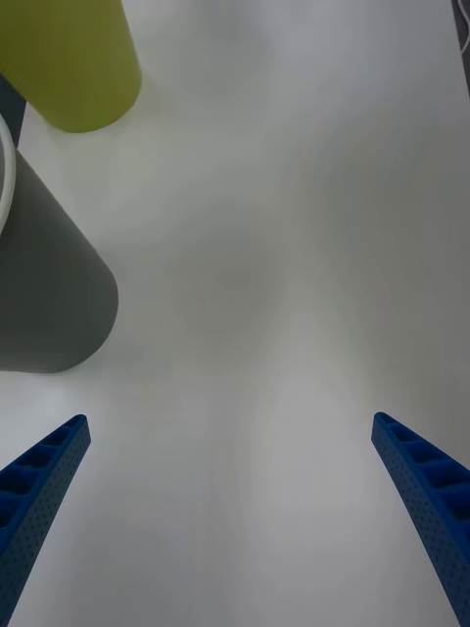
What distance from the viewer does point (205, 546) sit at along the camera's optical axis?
1.234 ft

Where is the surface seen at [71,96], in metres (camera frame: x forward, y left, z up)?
(0.477, 0.202, 0.275)

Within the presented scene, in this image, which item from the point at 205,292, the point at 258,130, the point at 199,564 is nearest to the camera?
the point at 199,564

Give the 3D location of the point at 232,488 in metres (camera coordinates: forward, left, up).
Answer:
(0.387, 0.001, -0.174)

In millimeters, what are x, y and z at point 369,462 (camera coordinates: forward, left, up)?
(376, -134, -144)

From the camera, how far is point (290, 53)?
533mm

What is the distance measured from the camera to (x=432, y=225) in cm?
43.7

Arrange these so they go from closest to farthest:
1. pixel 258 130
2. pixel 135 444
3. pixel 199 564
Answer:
pixel 199 564, pixel 135 444, pixel 258 130

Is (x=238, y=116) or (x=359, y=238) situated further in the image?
(x=238, y=116)

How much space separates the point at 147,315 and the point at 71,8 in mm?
325

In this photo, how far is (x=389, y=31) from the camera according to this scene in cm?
52.3

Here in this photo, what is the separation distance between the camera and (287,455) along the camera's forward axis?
15.30 inches

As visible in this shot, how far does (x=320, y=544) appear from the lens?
0.362m

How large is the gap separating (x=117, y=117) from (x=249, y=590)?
591 millimetres

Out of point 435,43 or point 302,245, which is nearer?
point 302,245

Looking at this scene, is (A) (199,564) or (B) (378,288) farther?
(B) (378,288)

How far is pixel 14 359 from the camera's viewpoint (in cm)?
34.1

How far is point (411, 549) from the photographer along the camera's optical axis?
1.148 ft

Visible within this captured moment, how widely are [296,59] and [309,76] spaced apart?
1.46 inches

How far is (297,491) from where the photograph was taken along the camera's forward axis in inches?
14.87

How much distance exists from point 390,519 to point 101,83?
0.590 meters

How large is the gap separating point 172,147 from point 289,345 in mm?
308

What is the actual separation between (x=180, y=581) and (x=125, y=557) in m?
0.060
